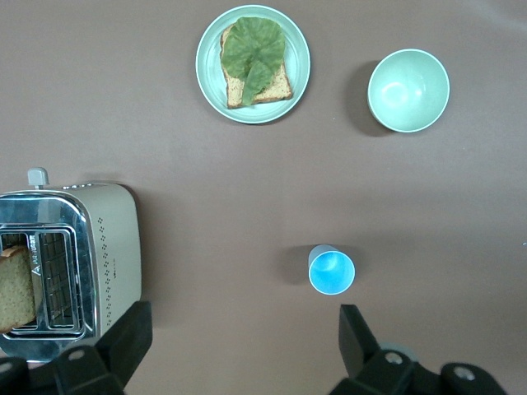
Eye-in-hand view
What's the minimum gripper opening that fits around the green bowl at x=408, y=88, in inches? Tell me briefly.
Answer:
The green bowl at x=408, y=88 measures 5.3in across.
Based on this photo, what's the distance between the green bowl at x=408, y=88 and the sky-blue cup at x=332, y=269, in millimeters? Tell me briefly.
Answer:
The distance separating the green bowl at x=408, y=88 and the sky-blue cup at x=332, y=269 is roughly 353mm.
